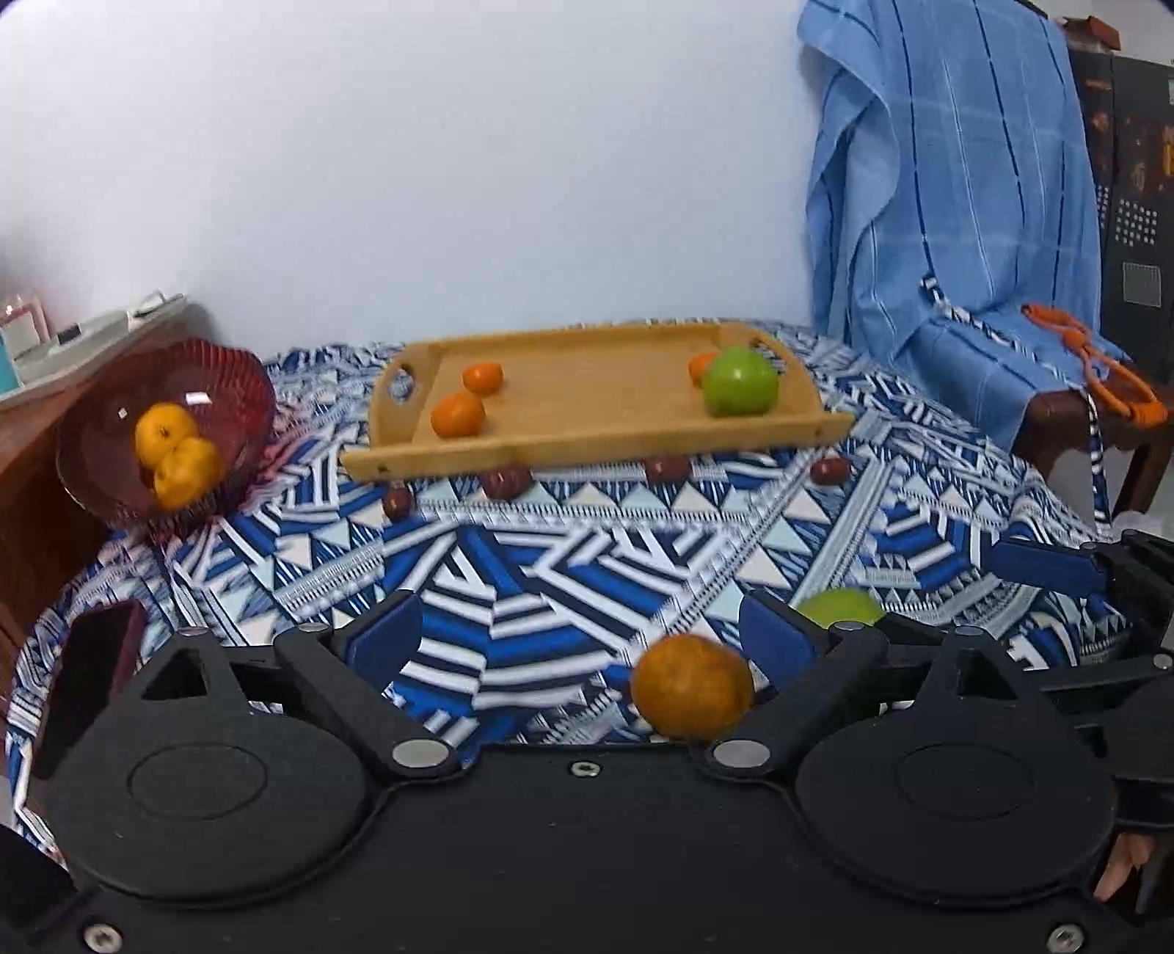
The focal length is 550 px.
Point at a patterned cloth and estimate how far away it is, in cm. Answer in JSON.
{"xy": [544, 594], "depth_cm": 28.5}
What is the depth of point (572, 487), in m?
0.363
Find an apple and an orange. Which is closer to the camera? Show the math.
Apple: pixel (739, 382), depth ≈ 38.5 cm
Orange: pixel (690, 684), depth ≈ 19.4 cm
Depths: 19.4 < 38.5
Answer: orange
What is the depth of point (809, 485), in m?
0.358
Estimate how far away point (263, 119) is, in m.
0.526
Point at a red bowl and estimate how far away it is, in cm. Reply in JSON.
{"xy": [226, 389], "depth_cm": 42.9}
